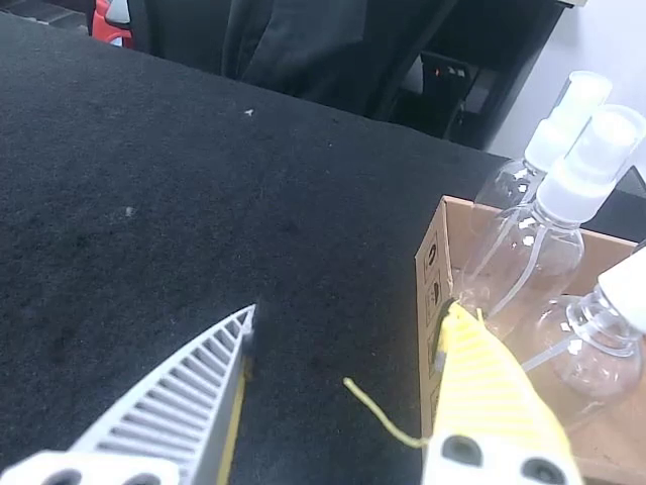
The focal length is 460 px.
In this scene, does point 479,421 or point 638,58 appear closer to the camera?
point 479,421

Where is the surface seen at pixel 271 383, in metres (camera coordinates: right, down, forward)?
(-0.020, 0.072, 0.228)

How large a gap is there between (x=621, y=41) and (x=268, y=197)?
1606 millimetres

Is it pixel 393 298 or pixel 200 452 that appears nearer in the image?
pixel 200 452

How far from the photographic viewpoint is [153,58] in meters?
0.457

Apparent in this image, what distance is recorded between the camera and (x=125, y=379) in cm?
21.7

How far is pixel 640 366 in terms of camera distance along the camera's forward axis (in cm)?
15.4

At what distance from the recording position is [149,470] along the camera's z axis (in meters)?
0.069

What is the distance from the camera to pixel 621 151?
0.158 metres

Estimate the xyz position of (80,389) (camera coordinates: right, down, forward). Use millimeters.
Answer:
(-106, 69, 210)

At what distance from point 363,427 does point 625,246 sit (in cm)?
18.4

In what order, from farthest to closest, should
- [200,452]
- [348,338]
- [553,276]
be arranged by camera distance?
[348,338] → [553,276] → [200,452]

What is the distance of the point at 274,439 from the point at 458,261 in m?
0.157

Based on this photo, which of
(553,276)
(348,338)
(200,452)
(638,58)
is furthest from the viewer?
(638,58)

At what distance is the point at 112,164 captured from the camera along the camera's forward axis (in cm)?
33.0

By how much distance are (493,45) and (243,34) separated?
1.284 meters

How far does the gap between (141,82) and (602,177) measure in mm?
382

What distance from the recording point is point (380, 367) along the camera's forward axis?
246mm

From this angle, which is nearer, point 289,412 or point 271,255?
point 289,412

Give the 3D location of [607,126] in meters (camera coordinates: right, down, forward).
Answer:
(0.102, -0.038, 0.159)

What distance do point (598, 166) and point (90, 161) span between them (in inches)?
12.13

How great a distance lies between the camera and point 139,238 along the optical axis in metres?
0.282

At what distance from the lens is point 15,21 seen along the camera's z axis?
0.467 metres
